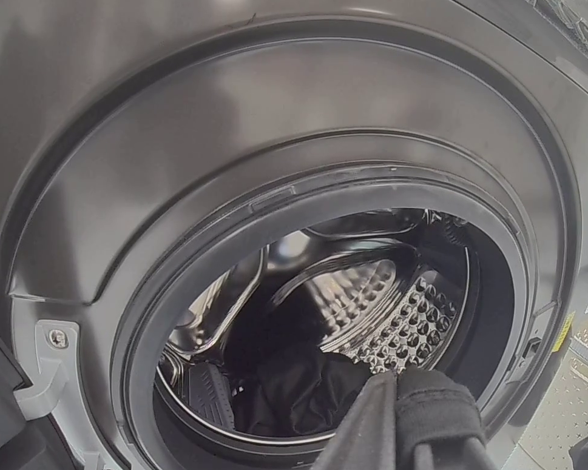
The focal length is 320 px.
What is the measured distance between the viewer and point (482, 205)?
173 mm

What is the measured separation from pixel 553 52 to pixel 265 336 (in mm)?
511

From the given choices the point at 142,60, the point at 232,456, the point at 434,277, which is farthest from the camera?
the point at 434,277

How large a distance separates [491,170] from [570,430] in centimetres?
68.6

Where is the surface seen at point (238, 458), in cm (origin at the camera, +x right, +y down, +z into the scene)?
(-6.4, 20.8, 27.3)

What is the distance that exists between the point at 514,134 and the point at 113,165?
220 millimetres

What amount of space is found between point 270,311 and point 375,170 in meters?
0.391

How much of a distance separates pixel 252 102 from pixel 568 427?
80.4cm

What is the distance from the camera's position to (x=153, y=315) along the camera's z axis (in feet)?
0.498

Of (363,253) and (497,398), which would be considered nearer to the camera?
(497,398)

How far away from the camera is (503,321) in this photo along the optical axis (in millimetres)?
242

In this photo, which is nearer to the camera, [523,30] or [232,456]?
[523,30]

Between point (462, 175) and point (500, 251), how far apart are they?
0.075 m

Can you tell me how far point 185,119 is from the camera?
12.7cm

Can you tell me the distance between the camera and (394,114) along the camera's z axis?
0.146 meters

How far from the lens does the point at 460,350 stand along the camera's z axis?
0.998 feet

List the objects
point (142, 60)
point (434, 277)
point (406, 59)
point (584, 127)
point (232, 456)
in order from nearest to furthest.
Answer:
point (142, 60) → point (406, 59) → point (584, 127) → point (232, 456) → point (434, 277)

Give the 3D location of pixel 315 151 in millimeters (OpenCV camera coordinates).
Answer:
(9, -38, 145)

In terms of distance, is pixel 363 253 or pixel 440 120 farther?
pixel 363 253

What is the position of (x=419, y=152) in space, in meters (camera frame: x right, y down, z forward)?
(0.065, -0.045, 0.156)

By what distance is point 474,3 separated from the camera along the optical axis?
118 millimetres

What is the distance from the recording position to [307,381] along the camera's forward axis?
39.0 cm

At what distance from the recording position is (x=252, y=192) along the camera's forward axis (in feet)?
0.472
